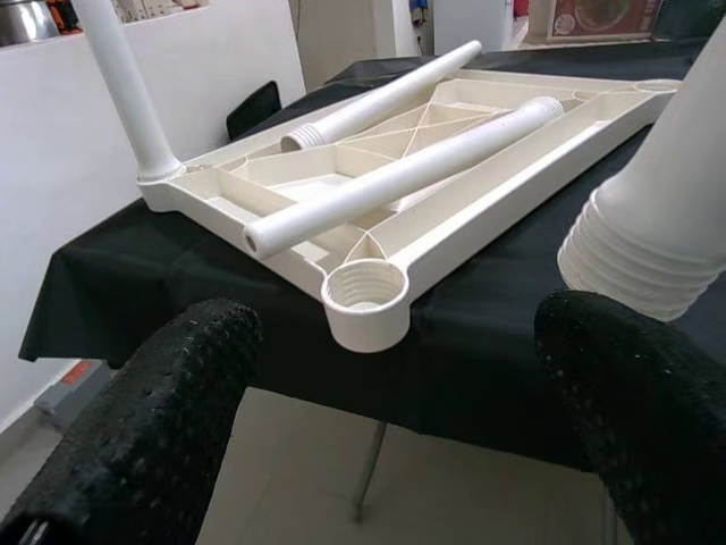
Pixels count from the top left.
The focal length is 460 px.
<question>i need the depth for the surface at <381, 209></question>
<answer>about 36.1 centimeters</answer>
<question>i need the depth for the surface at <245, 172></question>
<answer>about 49.2 centimeters</answer>
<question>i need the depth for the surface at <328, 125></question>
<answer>about 53.9 centimeters</answer>
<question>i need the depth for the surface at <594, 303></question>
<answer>about 8.6 centimeters</answer>
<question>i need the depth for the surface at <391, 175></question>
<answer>about 35.1 centimeters</answer>
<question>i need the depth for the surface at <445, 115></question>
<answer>about 57.4 centimeters</answer>
